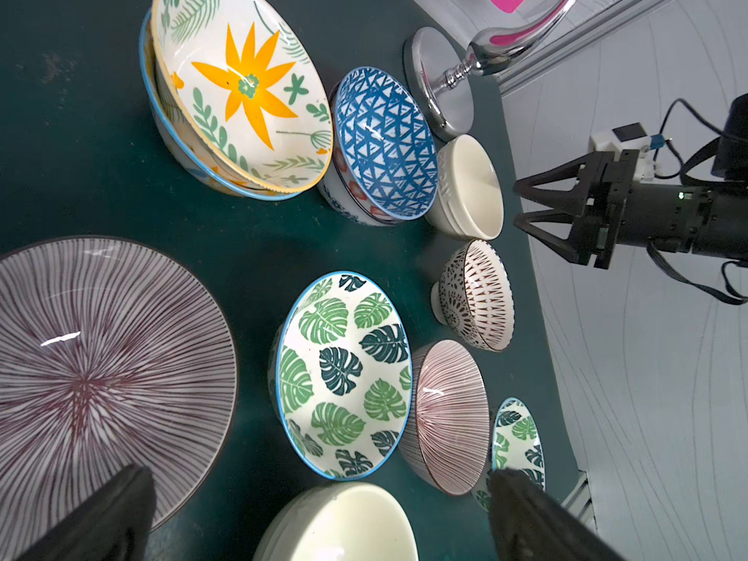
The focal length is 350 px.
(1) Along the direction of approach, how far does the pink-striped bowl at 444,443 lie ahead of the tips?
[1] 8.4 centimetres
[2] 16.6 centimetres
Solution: [2] 16.6 centimetres
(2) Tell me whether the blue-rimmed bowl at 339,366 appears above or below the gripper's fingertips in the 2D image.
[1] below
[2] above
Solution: [2] above
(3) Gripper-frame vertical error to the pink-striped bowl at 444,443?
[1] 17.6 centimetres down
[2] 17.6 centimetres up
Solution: [1] 17.6 centimetres down
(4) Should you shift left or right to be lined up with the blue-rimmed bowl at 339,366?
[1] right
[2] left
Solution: [1] right
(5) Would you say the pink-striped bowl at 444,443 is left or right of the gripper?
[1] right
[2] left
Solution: [1] right
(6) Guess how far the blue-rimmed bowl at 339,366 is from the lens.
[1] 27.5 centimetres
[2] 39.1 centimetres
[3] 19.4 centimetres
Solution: [1] 27.5 centimetres
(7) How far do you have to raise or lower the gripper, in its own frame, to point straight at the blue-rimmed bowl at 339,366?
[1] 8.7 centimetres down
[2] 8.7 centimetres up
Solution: [1] 8.7 centimetres down
